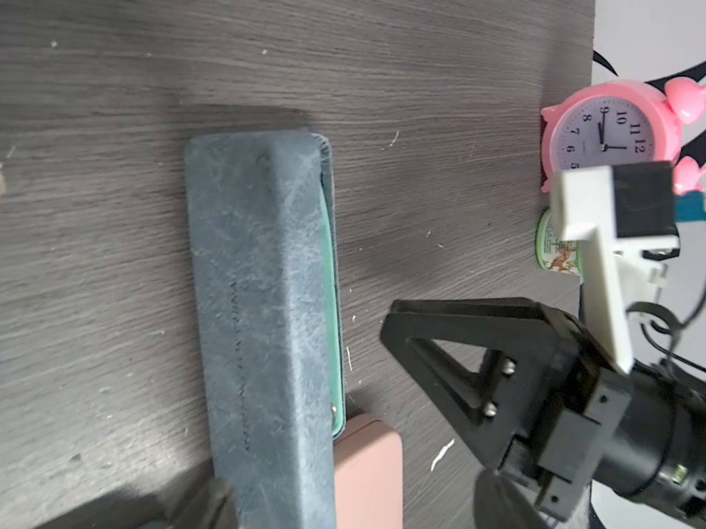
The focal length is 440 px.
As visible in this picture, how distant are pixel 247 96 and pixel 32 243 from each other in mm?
110

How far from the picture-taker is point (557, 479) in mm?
175

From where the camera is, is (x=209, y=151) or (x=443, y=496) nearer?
(x=209, y=151)

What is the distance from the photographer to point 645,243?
0.605 feet

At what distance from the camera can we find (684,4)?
47.7 centimetres

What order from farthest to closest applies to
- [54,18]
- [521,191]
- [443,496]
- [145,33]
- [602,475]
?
[521,191] > [443,496] > [602,475] > [145,33] > [54,18]

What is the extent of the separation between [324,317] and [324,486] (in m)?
0.06

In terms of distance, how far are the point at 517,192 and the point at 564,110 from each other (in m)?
0.08

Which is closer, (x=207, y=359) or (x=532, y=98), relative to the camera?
(x=207, y=359)

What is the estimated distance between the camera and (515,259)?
0.43 metres

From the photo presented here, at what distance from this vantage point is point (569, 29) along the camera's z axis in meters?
0.45

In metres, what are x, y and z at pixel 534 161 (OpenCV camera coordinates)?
(0.178, -0.095, 0.434)

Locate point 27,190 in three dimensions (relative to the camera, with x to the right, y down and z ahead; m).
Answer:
(-0.118, -0.025, 0.157)

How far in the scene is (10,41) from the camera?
0.487 feet

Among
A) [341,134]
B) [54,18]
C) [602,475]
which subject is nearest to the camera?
[54,18]

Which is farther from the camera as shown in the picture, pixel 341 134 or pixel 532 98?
pixel 532 98

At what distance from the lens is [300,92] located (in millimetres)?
234

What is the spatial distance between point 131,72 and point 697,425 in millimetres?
272

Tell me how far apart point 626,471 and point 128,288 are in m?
0.23

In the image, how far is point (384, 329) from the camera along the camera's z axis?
214 millimetres

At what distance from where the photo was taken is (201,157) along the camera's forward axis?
173 millimetres

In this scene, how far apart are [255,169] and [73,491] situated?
148 millimetres

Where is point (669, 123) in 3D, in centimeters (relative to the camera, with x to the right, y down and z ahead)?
(26.1, -10.9, 36.6)
